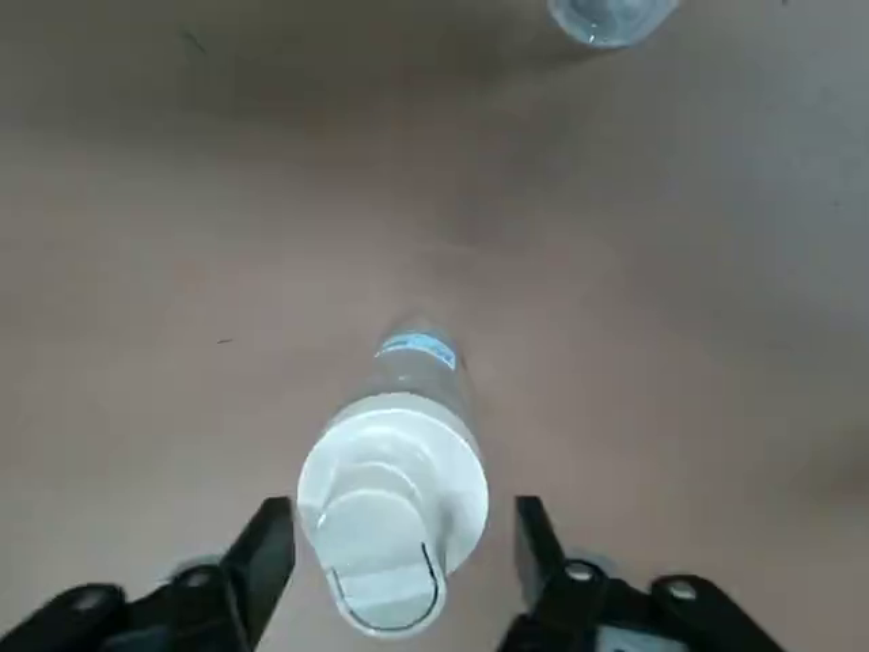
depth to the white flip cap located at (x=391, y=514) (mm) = 127
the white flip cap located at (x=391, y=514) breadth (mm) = 58
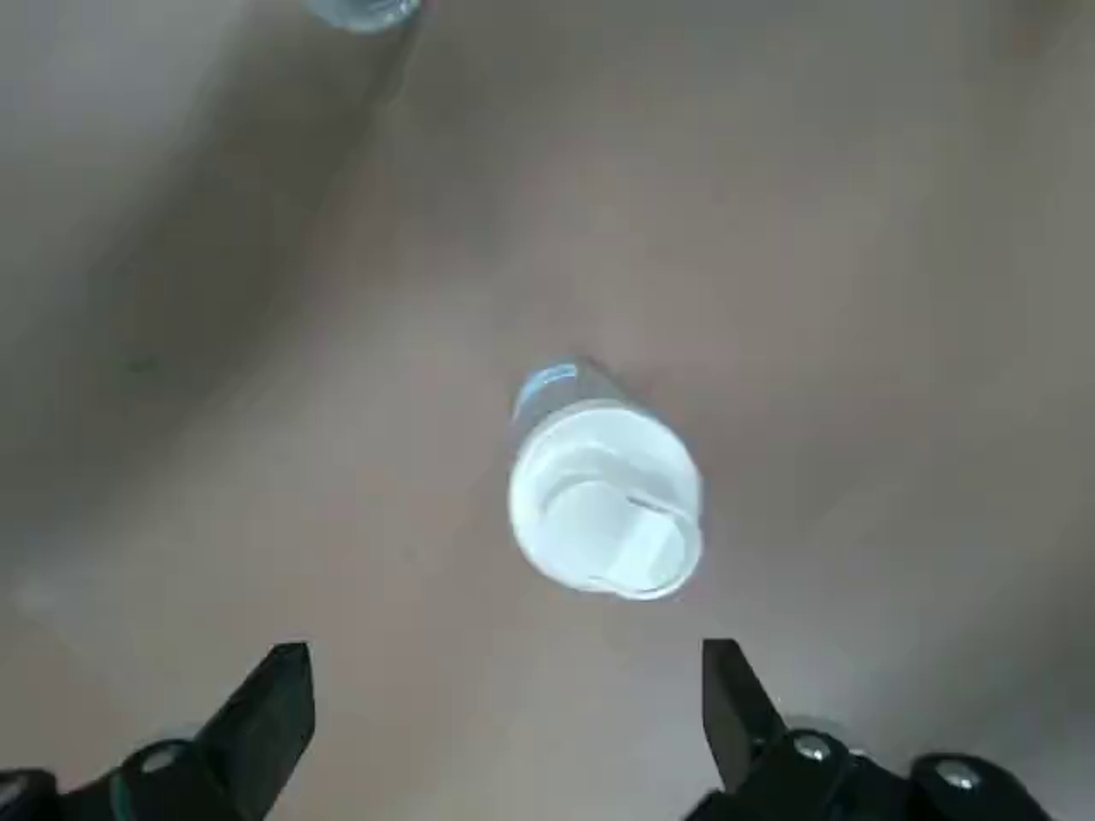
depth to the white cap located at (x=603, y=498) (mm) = 189
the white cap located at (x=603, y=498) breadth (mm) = 58
